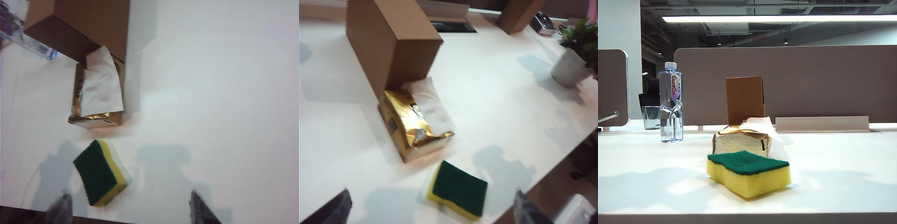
How far left/right must the TCP travel to sit in line with the sponge @ column 100, row 173, in centimetres?
Answer: left 9.1
find the forward offset of the sponge @ column 100, row 173 from the fingertips along the gripper's axis
(Unit: centimetres) Digits only.
Answer: 20.9
